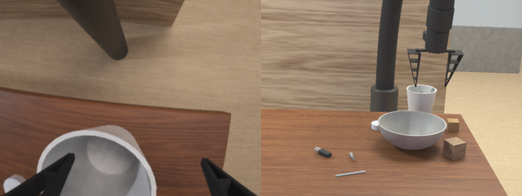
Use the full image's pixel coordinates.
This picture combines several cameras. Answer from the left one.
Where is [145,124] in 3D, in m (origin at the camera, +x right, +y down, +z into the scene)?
(0.014, 0.027, 0.201)

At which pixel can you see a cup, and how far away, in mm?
(102, 181), 187 mm

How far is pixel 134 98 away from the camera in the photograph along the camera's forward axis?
84.9 cm

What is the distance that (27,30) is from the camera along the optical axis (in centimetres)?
86.1

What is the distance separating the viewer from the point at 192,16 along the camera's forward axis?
0.819 meters

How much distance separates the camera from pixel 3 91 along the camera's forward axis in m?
0.208

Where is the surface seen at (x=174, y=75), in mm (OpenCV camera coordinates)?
(186, -92, 836)

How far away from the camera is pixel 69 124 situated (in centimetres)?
20.5

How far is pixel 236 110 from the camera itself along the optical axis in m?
0.828

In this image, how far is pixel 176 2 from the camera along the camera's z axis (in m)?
0.574

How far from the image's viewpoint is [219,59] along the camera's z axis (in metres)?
0.822
